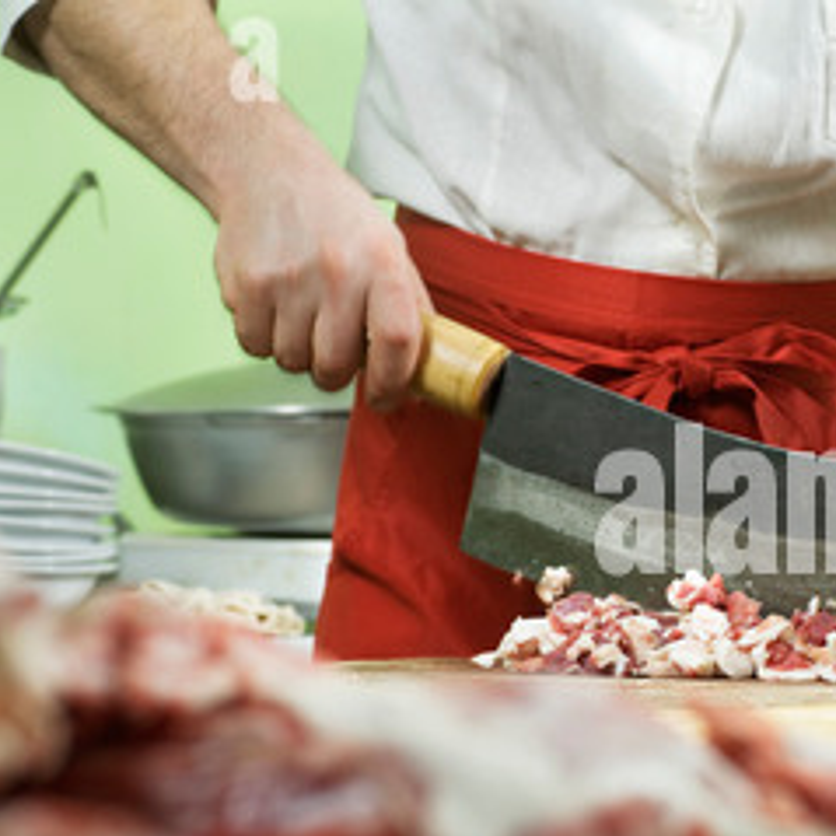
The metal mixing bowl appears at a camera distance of 2.27 m.
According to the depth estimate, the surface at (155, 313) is 2.69 m from the camera.
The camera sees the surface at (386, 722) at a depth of 0.90 m.
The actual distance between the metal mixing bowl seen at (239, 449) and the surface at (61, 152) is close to 0.54 m.
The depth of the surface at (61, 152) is 2.65 m.
